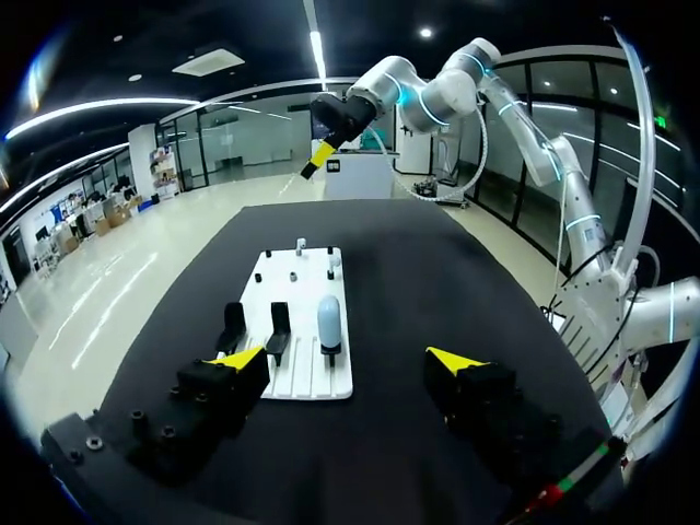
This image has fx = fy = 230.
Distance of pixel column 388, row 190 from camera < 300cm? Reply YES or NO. YES
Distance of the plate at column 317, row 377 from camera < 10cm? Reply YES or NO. NO
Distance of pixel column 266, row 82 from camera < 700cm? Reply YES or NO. YES
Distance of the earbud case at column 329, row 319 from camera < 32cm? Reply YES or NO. YES
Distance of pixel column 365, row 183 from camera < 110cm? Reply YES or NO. NO
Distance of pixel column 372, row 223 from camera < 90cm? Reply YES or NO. YES
